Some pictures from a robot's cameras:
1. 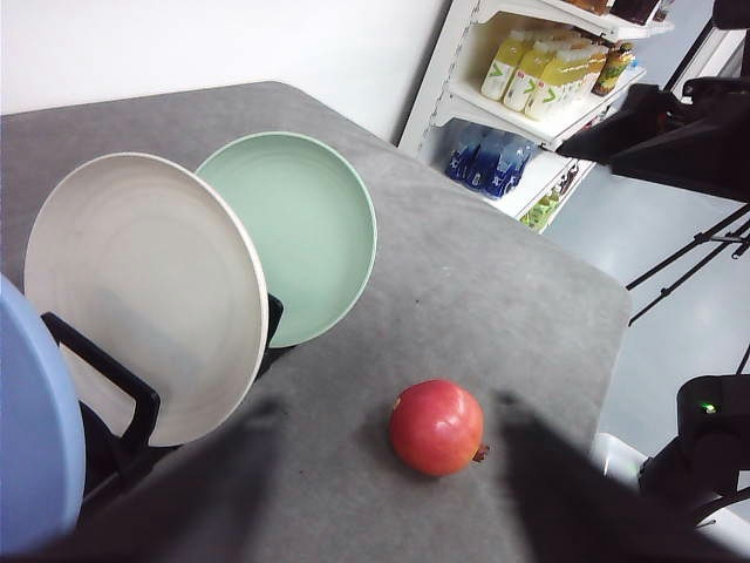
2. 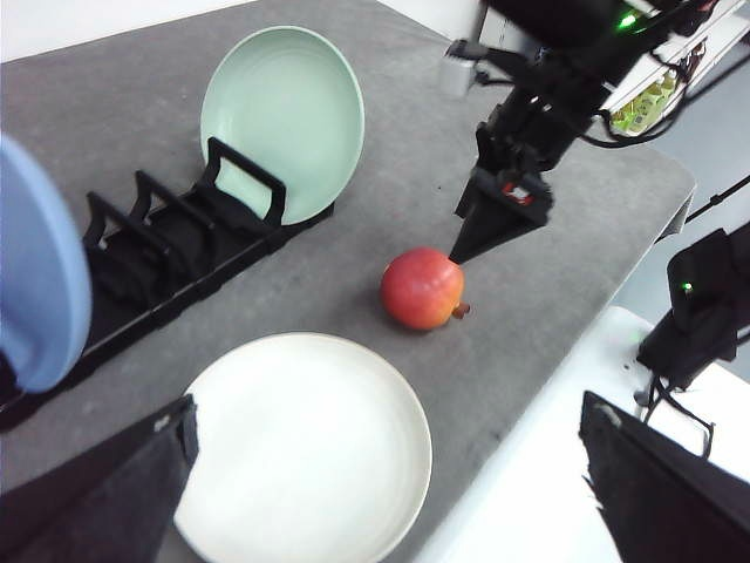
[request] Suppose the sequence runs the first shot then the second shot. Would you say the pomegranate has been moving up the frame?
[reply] yes
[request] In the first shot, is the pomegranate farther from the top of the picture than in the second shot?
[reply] yes
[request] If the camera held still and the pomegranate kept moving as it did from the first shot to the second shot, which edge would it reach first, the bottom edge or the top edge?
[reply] the top edge
